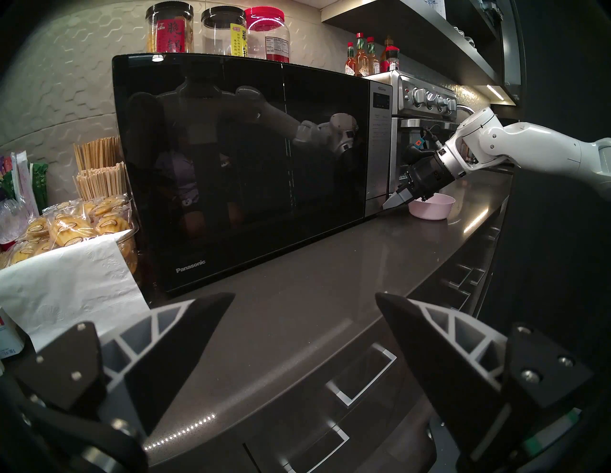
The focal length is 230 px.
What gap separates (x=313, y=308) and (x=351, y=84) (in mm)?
391

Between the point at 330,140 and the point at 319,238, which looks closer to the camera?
the point at 330,140

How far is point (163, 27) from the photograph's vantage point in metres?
0.331

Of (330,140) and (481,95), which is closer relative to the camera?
(330,140)

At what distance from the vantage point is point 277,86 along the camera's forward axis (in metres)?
0.317

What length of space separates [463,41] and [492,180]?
0.689 meters

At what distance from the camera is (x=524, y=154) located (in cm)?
33.9

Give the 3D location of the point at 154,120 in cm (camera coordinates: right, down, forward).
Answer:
(-16.7, -12.9, 23.5)

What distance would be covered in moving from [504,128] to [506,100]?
255.9cm

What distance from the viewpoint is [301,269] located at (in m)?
0.373

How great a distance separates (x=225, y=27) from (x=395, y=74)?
38.8 cm

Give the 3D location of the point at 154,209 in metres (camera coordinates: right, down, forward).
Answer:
(-0.179, -0.031, 0.263)

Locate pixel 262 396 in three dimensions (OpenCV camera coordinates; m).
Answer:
(-0.036, 0.140, 0.188)

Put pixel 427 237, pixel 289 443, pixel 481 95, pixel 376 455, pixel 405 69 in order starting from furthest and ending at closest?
pixel 481 95 → pixel 405 69 → pixel 376 455 → pixel 427 237 → pixel 289 443

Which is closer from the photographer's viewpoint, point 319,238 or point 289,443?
point 289,443

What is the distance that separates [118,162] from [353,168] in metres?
0.515

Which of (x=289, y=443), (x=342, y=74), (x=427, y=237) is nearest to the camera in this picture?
(x=289, y=443)

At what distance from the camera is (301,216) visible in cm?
41.6

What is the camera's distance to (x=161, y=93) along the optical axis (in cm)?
23.1

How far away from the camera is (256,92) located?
0.985ft

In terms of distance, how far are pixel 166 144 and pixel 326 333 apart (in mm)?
283

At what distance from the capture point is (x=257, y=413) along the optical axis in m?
0.177

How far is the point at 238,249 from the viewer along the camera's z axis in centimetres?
35.3
